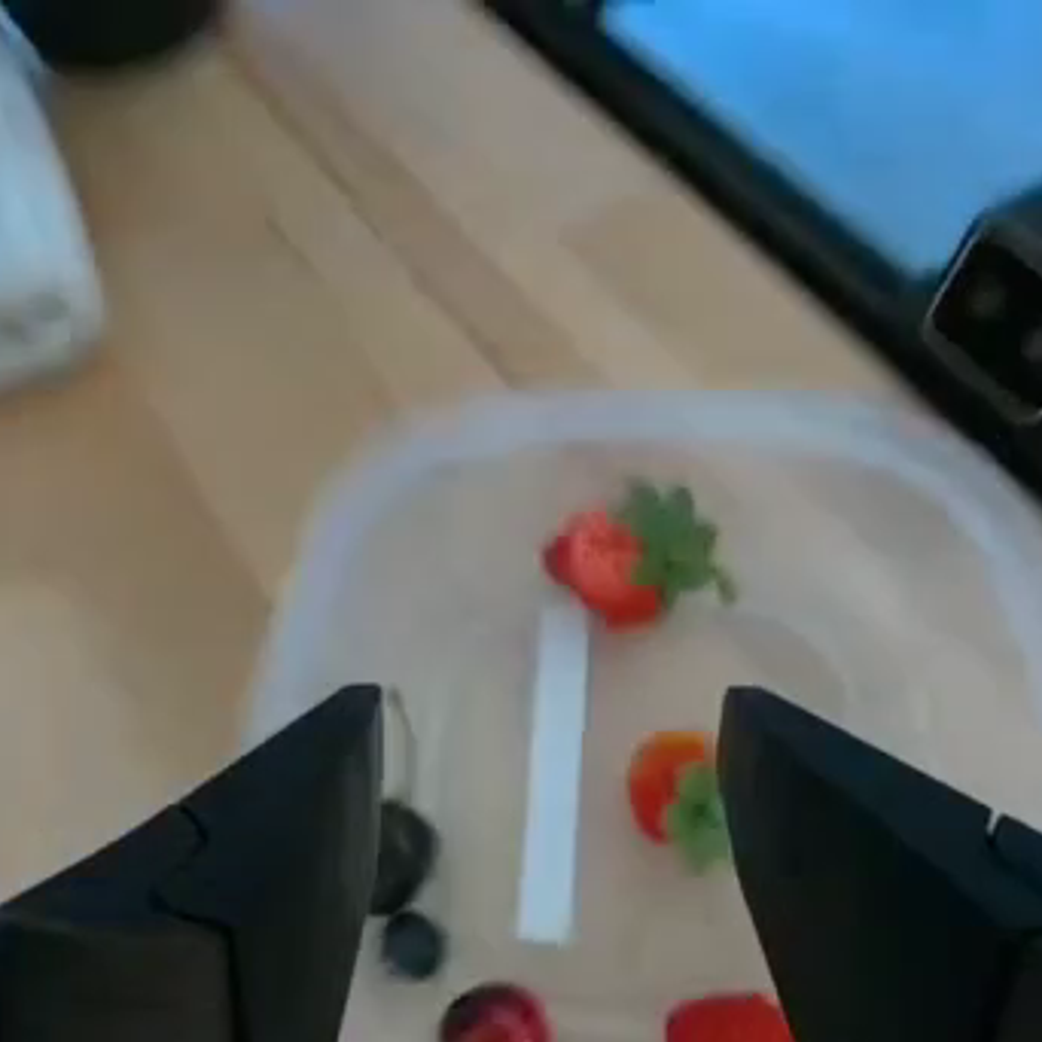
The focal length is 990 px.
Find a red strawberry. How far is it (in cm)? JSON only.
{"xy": [610, 565], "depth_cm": 23.9}
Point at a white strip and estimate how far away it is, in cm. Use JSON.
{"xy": [549, 760], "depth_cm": 23.7}
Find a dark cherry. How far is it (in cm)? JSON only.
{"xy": [492, 1031], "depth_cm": 19.9}
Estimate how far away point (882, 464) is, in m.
0.269
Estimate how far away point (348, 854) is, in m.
0.088
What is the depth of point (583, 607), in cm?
25.4
